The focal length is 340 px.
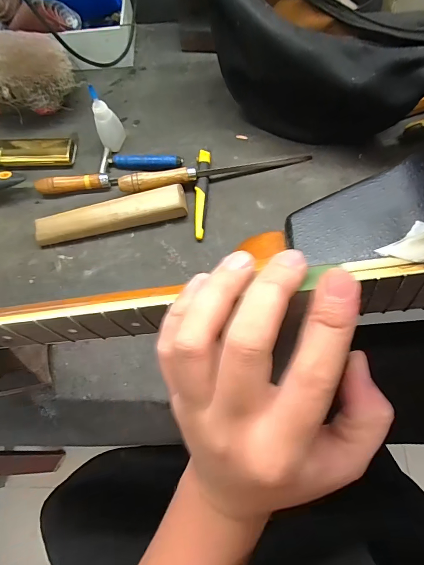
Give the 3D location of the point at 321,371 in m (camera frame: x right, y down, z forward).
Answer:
(0.048, 0.039, 0.152)

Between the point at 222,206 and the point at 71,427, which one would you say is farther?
the point at 222,206

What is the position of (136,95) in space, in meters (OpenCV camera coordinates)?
(-0.106, -0.263, 0.483)

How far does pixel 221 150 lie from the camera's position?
17.28 inches

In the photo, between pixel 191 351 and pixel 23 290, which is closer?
pixel 191 351

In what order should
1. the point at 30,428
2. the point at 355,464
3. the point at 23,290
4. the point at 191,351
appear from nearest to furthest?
the point at 191,351 < the point at 355,464 < the point at 30,428 < the point at 23,290

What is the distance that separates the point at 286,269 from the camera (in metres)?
0.167

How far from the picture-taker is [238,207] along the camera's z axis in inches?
16.23

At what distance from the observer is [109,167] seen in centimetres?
43.9

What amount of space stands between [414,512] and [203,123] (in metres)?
0.535

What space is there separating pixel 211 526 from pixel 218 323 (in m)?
0.150

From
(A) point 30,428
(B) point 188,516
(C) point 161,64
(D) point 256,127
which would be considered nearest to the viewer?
(B) point 188,516

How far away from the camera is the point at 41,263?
404mm

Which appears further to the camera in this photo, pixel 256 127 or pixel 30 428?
pixel 256 127

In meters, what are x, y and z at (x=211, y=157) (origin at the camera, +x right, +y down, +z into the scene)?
(0.000, -0.157, 0.434)

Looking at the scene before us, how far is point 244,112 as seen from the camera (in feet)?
1.438

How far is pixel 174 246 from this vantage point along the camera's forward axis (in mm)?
401

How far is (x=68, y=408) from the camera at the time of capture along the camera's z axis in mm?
350

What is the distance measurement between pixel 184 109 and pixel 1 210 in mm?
273

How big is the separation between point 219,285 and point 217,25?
332mm

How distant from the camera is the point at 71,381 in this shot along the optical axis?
1.176 ft

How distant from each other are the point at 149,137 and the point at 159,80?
4.16 inches

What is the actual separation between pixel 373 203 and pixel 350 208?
0.51 inches
